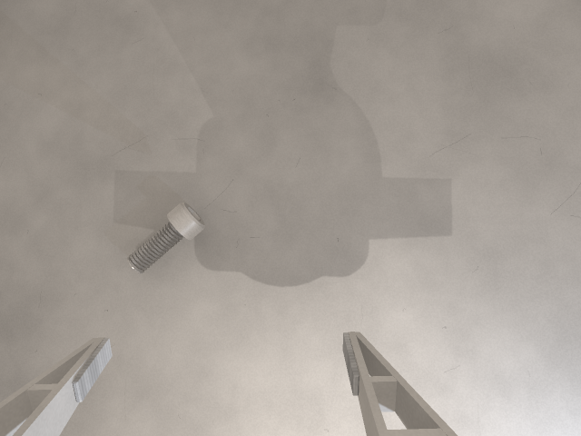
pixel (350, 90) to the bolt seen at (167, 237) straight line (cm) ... 12.9
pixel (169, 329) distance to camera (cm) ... 21.9
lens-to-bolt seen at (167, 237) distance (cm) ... 21.3
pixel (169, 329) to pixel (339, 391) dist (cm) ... 9.6
